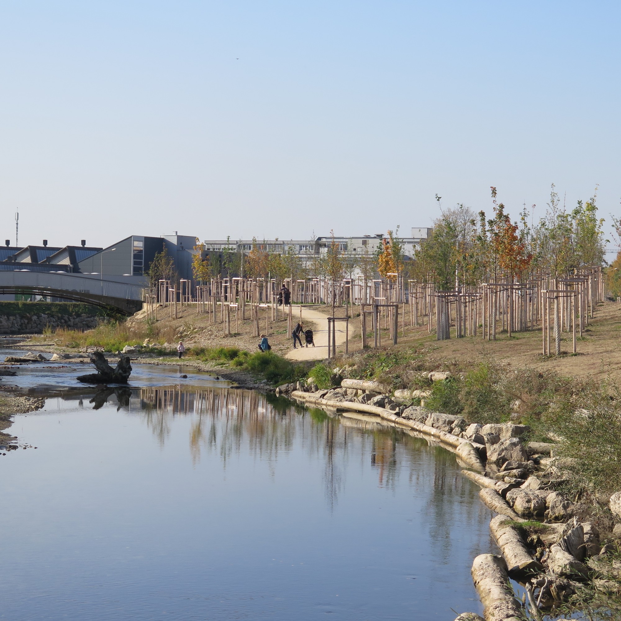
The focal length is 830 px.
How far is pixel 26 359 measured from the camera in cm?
4644

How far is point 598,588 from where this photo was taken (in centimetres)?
998

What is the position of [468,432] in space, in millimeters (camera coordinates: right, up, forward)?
(4047, -3132, 21250)

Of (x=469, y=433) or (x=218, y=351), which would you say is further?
(x=218, y=351)

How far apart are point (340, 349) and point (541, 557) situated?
2669cm

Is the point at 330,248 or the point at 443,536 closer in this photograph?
the point at 443,536

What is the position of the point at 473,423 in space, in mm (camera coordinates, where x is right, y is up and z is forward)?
(4216, -2943, 21500)

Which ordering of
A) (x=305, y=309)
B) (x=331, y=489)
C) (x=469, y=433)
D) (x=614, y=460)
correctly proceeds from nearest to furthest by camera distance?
(x=614, y=460)
(x=331, y=489)
(x=469, y=433)
(x=305, y=309)

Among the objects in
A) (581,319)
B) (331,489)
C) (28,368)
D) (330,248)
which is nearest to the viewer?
(331,489)

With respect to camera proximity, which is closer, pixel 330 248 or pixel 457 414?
pixel 457 414

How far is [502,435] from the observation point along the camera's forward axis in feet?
65.9

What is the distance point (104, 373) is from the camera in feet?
122

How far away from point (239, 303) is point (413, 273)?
40.0ft

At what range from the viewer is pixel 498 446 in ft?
61.5

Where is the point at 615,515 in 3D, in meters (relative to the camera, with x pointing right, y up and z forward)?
(4.51, -3.03, 12.28)

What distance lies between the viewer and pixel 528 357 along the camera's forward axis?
25844 millimetres

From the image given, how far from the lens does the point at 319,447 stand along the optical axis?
21859 millimetres

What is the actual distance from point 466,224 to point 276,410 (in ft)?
95.0

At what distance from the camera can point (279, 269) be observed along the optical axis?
73562mm

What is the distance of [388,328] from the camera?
41.9m

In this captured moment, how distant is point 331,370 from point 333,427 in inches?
321

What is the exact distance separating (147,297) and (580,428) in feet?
203

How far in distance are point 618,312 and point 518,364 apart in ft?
37.2
